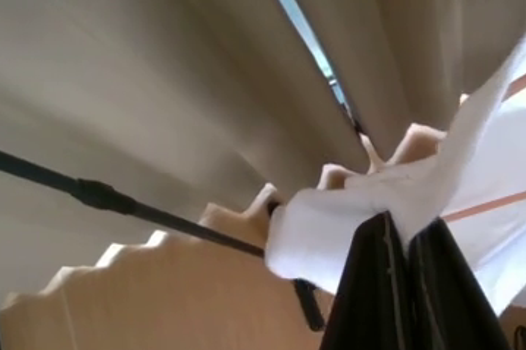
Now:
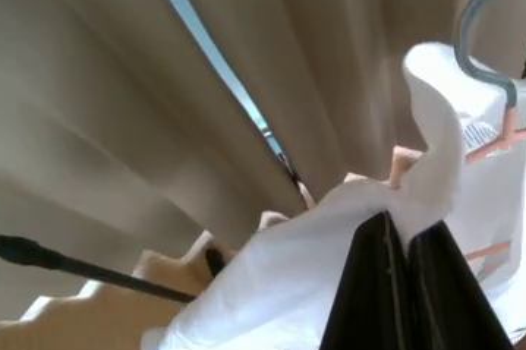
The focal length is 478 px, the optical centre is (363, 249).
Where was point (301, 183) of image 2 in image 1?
[363, 135]
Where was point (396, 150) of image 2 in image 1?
[462, 97]
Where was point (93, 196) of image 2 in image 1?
[163, 148]
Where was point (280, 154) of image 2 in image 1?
[344, 104]
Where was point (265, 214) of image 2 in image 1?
[327, 167]
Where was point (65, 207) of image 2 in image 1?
[137, 159]
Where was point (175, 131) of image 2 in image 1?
[242, 79]
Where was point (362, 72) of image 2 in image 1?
[436, 11]
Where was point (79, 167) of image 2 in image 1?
[151, 118]
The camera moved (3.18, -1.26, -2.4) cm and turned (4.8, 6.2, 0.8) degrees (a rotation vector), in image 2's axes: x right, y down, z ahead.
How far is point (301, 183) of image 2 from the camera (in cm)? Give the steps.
Same point in image 1: (363, 135)
Lens distortion: small
Corrected for the turn = (363, 135) rotated by (-4.8, -6.2, -0.8) degrees = (310, 176)
Parallax in x = 310 - 301 = 9 px, too small to triangulate
Depth by eye ≈ 123.3 cm
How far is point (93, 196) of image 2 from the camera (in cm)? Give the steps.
Same point in image 1: (163, 148)
Lens distortion: small
Corrected for the turn = (163, 148) rotated by (-4.8, -6.2, -0.8) degrees = (101, 188)
Parallax in x = 101 - 93 = 8 px, too small to triangulate
Depth by eye ≈ 91.0 cm
